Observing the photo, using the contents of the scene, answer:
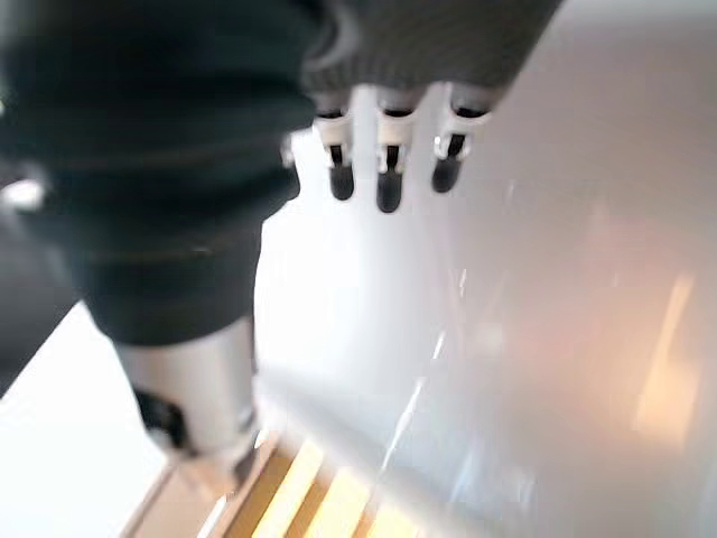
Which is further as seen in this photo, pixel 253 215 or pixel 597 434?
pixel 597 434

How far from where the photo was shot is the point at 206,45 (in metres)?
0.04

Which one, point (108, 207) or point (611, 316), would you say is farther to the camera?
point (611, 316)

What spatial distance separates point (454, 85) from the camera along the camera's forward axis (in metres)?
0.10

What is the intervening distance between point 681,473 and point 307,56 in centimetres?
42.7

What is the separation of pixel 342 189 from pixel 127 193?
132mm

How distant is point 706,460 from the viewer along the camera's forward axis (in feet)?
0.95

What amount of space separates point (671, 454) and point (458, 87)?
0.38m

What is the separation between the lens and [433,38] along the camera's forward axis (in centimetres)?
6.3

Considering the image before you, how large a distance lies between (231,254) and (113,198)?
0.057 feet

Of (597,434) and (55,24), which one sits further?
(597,434)

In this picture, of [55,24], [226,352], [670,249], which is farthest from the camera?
[670,249]

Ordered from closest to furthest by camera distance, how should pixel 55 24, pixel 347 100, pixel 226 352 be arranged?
pixel 55 24
pixel 226 352
pixel 347 100

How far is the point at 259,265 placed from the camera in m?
0.07

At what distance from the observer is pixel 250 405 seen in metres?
0.08

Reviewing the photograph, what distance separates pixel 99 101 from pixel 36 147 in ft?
0.03

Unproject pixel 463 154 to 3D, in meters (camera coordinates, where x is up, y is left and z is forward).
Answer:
(0.055, -0.051, 0.148)

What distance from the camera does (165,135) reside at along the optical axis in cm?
4.5

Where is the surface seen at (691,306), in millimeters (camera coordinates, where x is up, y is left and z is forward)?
(-17, -289, 290)

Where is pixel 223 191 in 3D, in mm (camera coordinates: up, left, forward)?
(14, 18, 53)

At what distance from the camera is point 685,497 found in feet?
0.96

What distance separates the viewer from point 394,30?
0.199 ft
